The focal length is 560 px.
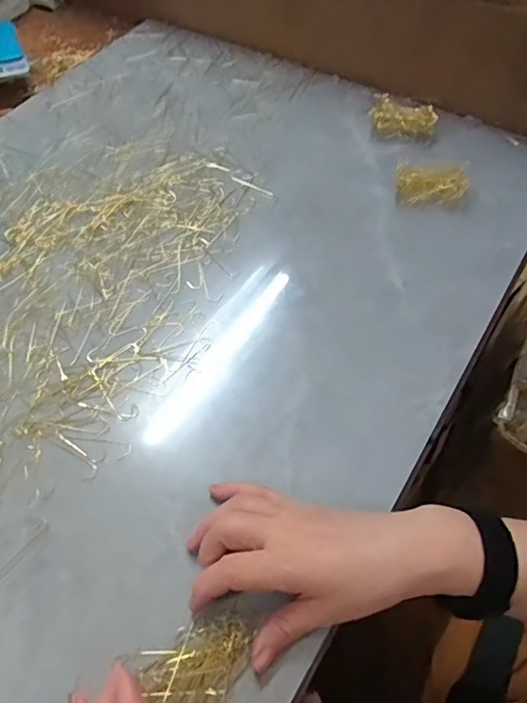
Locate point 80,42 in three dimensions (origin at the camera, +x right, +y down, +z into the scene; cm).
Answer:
(-27.3, -45.8, 86.1)

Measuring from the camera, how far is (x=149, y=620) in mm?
347

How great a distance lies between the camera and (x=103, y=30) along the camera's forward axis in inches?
35.21

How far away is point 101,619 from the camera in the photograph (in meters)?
0.34

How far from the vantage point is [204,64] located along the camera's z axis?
0.79 m

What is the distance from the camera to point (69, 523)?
383 millimetres

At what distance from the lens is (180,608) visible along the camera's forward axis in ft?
1.15

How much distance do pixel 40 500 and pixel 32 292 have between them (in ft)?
0.70

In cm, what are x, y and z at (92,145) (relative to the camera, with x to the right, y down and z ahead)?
(-20.0, -23.7, 66.3)

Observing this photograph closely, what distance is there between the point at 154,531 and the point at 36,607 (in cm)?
8.8

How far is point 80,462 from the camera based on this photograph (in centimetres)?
41.3

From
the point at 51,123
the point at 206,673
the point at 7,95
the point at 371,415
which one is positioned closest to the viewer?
the point at 206,673

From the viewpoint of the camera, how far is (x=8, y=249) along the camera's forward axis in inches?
21.78

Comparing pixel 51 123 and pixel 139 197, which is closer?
pixel 139 197

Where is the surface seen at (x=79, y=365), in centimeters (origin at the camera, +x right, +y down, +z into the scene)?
(-15.6, 1.3, 46.7)

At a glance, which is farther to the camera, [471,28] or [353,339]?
[471,28]

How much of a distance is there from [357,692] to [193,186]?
53.6cm

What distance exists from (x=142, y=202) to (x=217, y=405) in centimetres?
26.7

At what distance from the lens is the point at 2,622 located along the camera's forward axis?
0.34 m

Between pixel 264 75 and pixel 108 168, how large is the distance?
0.27 metres

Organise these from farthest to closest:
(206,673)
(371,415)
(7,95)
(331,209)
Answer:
1. (7,95)
2. (331,209)
3. (371,415)
4. (206,673)

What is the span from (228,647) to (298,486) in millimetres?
120

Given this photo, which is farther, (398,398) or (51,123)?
(51,123)
